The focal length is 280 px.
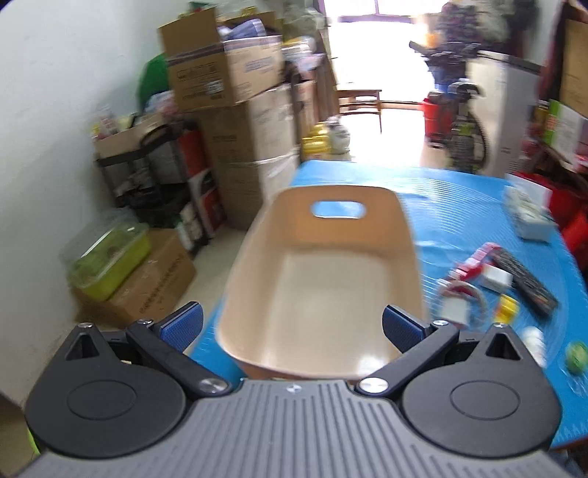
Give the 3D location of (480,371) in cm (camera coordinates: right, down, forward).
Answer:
(4.9, 3.5, 5.5)

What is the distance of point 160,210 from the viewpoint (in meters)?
0.979

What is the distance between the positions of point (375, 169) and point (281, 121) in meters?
0.648

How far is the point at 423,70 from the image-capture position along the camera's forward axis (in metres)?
2.401

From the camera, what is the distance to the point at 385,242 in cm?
43.9

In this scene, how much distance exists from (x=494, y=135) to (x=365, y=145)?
3.275 feet

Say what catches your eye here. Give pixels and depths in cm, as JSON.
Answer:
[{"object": "beige plastic basket", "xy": [323, 290], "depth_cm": 41.3}, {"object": "green container", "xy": [110, 257], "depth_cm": 77.1}]

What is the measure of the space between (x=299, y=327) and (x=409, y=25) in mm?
3269

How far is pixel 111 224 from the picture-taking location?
2.565 feet

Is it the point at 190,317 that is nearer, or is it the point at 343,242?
the point at 190,317

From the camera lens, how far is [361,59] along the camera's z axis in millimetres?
2554

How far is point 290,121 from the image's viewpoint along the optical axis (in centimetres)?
125.0

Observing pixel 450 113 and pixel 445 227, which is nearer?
pixel 445 227

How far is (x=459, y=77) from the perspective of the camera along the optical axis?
1108 millimetres

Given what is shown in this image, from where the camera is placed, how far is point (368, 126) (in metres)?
2.286

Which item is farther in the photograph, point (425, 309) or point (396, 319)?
point (425, 309)

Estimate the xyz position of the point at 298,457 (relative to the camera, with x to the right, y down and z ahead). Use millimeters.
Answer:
(0, 38, 37)

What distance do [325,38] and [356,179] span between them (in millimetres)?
1589
